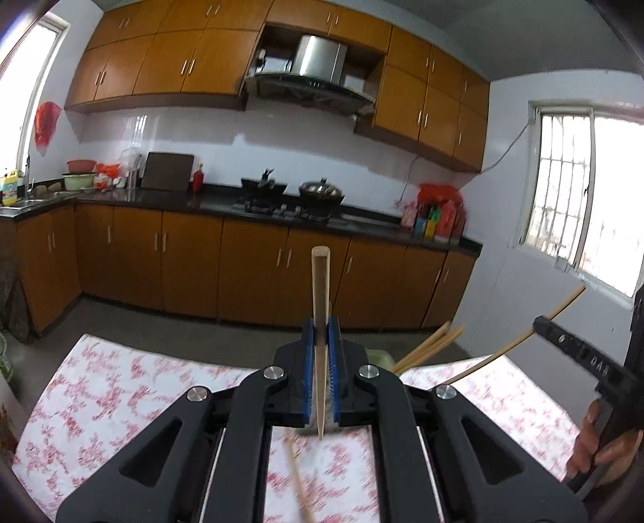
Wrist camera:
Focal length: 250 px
<question>I'm wondering how far the pale green perforated utensil holder seen at (382,356) is from the spot at (364,446).
(a) 0.17 m
(b) 0.10 m</question>
<answer>a</answer>
<question>I'm wondering how far the spot at (170,96) is from the spot at (462,145).
(a) 1.32 m
(b) 2.27 m
(c) 3.91 m
(d) 6.75 m</question>
<answer>b</answer>
<question>I'm wondering how far the spot at (172,254) is from the spot at (365,264).
(a) 0.69 m
(b) 1.21 m
(c) 2.12 m</question>
<answer>b</answer>
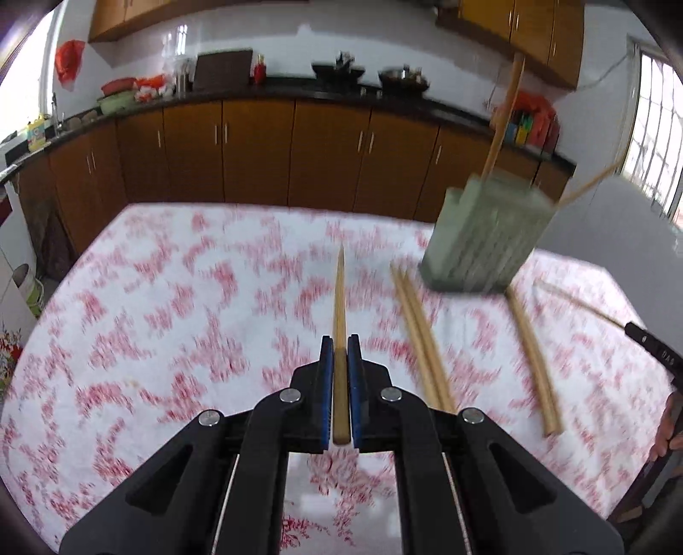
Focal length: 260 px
<question>I'm wondering how far the sage-green perforated plastic utensil holder seen at (483,239) is from the spot at (493,356).
(a) 0.13 m
(b) 0.07 m</question>
<answer>a</answer>
<question>I'm wondering how far the spot at (370,54) is from the spot at (401,173).
(a) 9.13 m
(b) 0.93 m
(c) 2.00 m
(d) 4.27 m</question>
<answer>b</answer>
<question>I'm wondering how far the spot at (360,319) is from the spot at (286,57).
(a) 1.86 m
(b) 1.19 m</question>
<answer>a</answer>
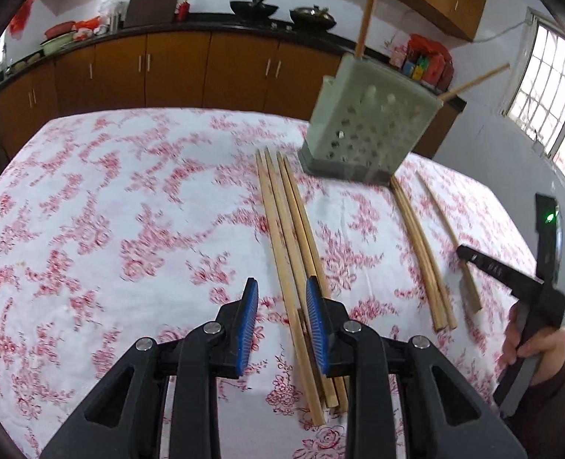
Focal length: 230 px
<question>I'm wondering how far the spot at (279,244) is from the green perforated utensil holder seen at (369,122).
(a) 0.08 m
(b) 0.16 m</question>
<answer>b</answer>
<question>I'm wondering how far the spot at (111,248) is from the spot at (255,119).
(a) 0.27 m
(b) 0.49 m</question>
<answer>a</answer>
<question>I'm wondering how far the spot at (396,369) is from the spot at (472,185).
(a) 0.36 m
(b) 0.68 m</question>
<answer>b</answer>
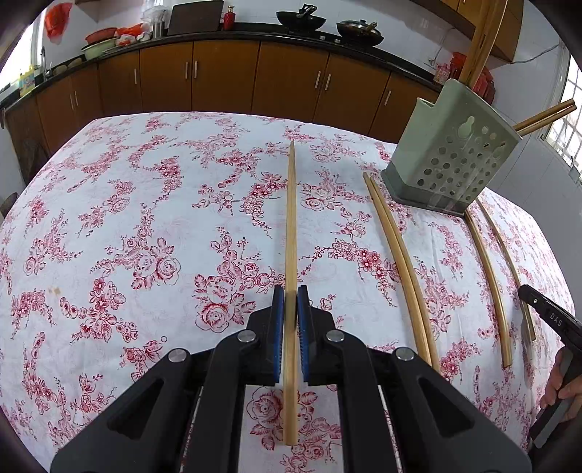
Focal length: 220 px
<question>I'm wondering how far the pale green perforated utensil holder seen at (451,160) is from the flowered tablecloth seen at (145,218).
(a) 0.28 m
(b) 0.19 m</question>
<answer>a</answer>
<question>I'm wondering how far the spot at (190,340) is from the long bamboo chopstick seen at (291,218).
(a) 0.16 m
(b) 0.11 m
(c) 0.22 m</question>
<answer>b</answer>
<question>I'm wondering how far the spot at (159,313) is from the spot at (402,62).
(a) 4.07 m
(b) 2.12 m</question>
<answer>b</answer>
